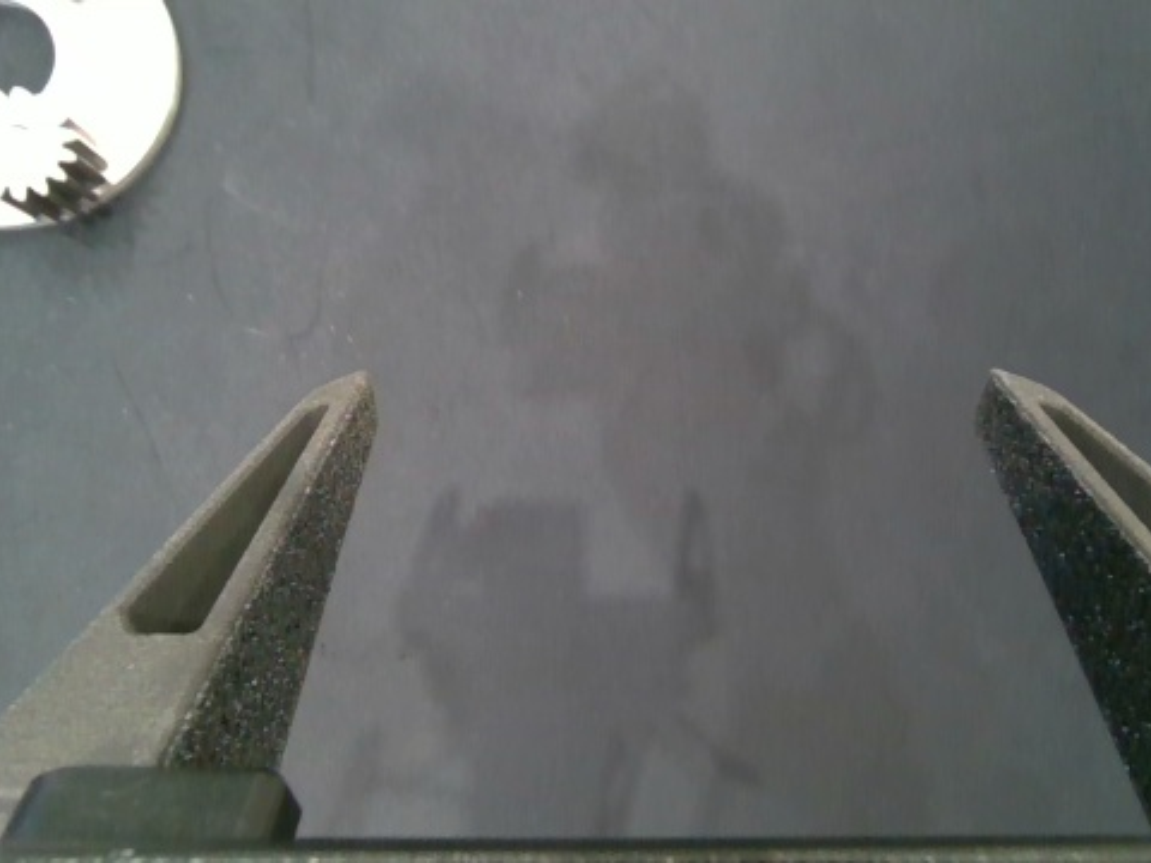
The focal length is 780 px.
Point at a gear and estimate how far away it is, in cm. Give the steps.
Location: (37, 164)
Endpoints: (5, 202), (52, 116)
Size in pixels = √((52 - 5)² + (202 - 116)²) = 98 px
Physical size ≈ 3.7 cm
Depth = focal length × physical size / size in pixels = 780 × 3.7 / 98 = 29.4 cm
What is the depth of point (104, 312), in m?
0.317
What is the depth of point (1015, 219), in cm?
36.9
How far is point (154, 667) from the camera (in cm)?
7.2
